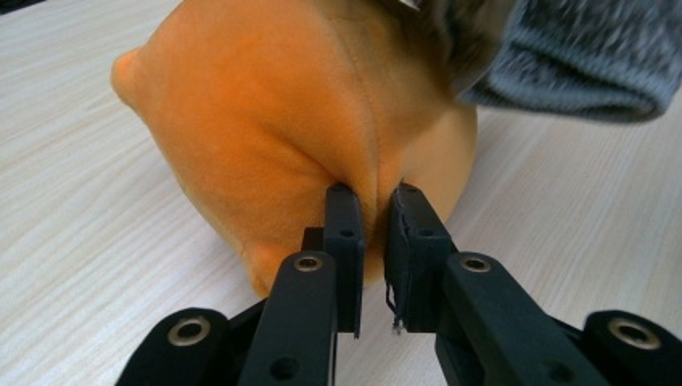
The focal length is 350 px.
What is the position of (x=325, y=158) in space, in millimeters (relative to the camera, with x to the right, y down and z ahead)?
(-5, -10, 102)

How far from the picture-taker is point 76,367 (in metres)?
0.145

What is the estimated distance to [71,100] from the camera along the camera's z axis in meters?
0.240

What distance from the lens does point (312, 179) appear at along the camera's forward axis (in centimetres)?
11.1

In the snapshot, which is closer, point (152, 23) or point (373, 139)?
point (373, 139)

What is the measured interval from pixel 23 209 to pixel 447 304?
227 mm

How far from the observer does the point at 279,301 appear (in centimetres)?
6.1

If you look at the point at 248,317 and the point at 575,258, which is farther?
the point at 575,258

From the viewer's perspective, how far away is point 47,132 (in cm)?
22.2

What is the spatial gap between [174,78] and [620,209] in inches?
9.45

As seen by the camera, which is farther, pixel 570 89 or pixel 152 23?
pixel 152 23

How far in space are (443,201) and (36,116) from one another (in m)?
0.265

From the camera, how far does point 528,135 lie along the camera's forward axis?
234mm

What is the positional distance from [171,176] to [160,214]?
0.088 ft

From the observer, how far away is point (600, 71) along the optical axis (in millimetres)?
96

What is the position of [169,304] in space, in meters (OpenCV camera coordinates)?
(-0.080, 0.052, 0.162)

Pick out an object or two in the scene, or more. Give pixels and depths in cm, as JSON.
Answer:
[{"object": "grey knit fabric", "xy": [579, 55], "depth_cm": 9.6}, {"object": "orange plush toy", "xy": [298, 121], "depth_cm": 10.1}]

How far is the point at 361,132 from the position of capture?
0.103 m
